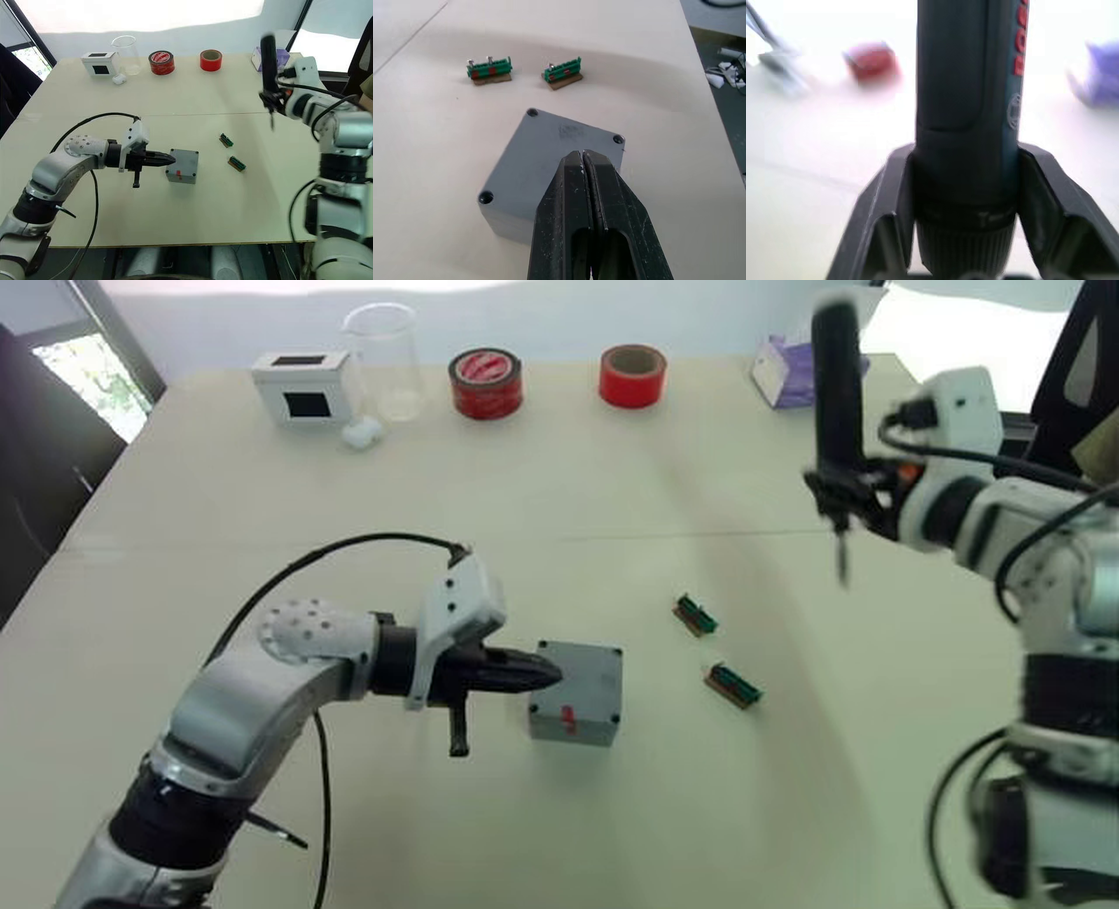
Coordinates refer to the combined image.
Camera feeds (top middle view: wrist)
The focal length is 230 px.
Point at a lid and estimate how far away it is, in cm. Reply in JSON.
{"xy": [548, 160], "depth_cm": 13.0}
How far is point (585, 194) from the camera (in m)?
0.07
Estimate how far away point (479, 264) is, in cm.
13.6
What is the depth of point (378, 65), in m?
0.24
